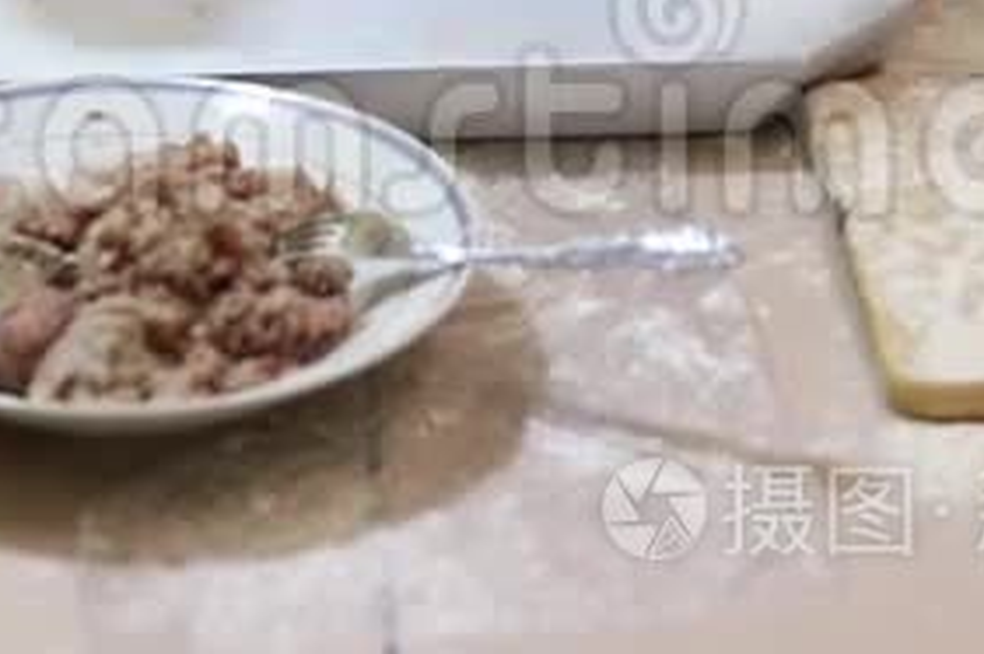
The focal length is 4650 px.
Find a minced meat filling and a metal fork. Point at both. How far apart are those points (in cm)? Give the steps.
Minced meat filling: at (120, 281), depth ≈ 151.1 cm
Metal fork: at (428, 264), depth ≈ 154.4 cm
Offset across the image ≈ 10.1 cm
Depth offset = 154.4 - 151.1 = 3.3 cm
Distance = √(offset across the image² + depth offset²) = √(10.1² + 3.3²) = 10.6 cm
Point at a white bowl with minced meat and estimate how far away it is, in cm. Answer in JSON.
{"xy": [110, 250], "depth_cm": 152.3}
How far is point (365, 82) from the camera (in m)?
1.648
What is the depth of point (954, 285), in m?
1.570
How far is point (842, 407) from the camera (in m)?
1.537
